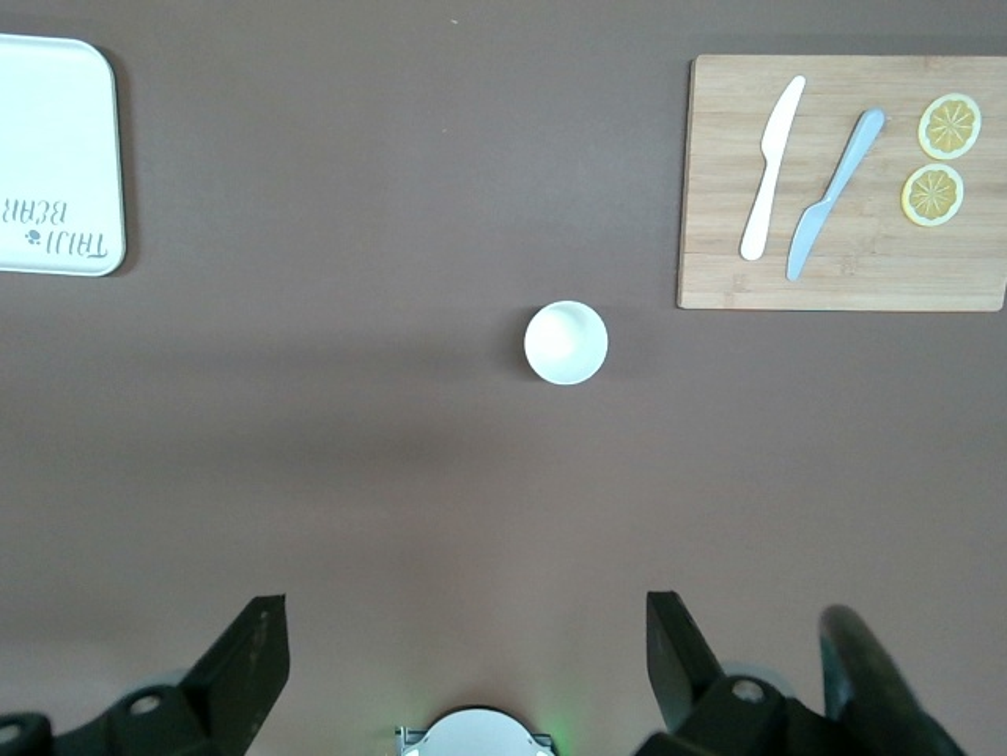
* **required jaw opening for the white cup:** 8.0 centimeters.
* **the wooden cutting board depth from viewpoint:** 61.2 centimeters.
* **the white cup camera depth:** 61.6 centimeters.
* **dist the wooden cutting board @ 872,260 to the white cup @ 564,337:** 32.3 centimeters.
